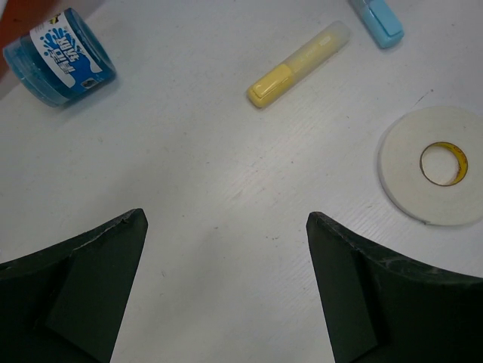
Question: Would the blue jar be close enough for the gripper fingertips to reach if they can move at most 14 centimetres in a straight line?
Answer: No

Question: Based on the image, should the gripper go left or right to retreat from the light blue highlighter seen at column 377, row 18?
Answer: Left

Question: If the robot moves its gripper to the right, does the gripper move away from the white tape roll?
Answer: No

